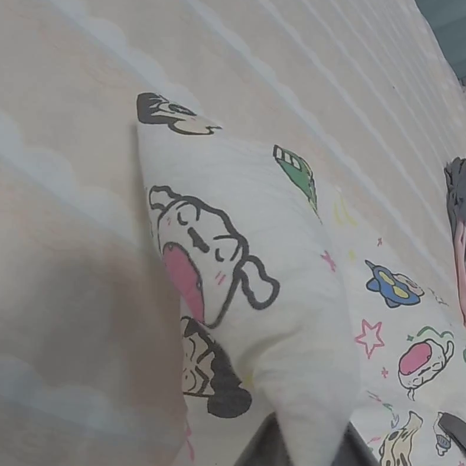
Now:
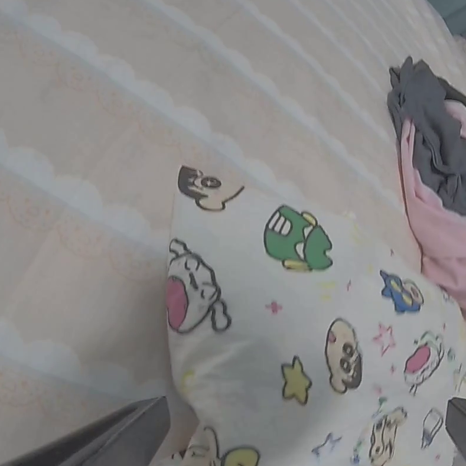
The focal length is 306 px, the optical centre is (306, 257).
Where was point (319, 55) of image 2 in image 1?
[420, 183]
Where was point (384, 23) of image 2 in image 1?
[436, 117]
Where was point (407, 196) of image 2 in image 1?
[461, 284]
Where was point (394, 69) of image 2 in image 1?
[447, 169]
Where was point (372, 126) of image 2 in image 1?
[443, 233]
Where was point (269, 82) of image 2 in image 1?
[408, 227]
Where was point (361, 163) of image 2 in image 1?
[442, 269]
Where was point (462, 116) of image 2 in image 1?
out of view
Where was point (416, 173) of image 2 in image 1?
out of view
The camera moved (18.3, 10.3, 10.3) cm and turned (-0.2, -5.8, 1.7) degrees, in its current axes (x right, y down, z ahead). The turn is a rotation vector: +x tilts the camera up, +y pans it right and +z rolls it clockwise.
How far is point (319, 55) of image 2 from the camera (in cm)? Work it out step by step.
Same point in image 1: (420, 183)
Lens distortion: too large to triangulate
Estimated depth ≈ 28.5 cm
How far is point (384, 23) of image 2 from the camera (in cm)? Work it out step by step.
Same point in image 1: (436, 117)
Lens distortion: too large to triangulate
Estimated depth ≈ 44.4 cm
